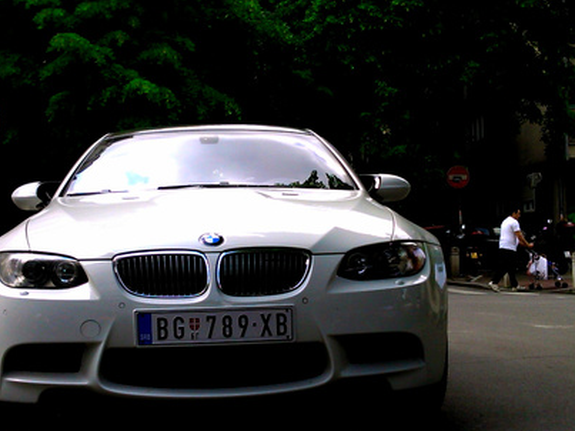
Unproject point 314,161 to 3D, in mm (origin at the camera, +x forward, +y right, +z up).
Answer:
(6190, 155, 307)

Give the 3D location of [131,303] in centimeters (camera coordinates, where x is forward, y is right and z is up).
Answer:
(435, -63, -36)

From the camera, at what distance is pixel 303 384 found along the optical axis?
175 inches

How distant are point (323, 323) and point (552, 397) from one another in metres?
2.14

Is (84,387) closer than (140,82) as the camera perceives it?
Yes

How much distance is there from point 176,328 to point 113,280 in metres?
0.33

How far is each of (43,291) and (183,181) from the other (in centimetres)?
142

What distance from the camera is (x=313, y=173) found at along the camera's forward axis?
19.8 feet

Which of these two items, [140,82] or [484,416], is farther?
[140,82]

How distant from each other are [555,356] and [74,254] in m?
4.67

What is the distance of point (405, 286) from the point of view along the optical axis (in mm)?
4587

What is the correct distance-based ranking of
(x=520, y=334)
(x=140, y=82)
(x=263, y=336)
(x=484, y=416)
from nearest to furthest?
1. (x=263, y=336)
2. (x=484, y=416)
3. (x=520, y=334)
4. (x=140, y=82)

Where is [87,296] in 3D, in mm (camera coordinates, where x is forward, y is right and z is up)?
(4393, -818, -330)

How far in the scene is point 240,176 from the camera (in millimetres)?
5853

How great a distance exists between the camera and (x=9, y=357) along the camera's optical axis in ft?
15.0

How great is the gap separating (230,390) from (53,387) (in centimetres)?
75

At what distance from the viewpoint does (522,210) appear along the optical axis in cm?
3572

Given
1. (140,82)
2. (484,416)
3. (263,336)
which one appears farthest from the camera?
(140,82)

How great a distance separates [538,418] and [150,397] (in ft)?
6.61

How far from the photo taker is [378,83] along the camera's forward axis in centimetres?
2685

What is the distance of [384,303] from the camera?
4.50 metres

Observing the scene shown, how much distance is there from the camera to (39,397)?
178 inches

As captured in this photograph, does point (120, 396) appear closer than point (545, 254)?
Yes
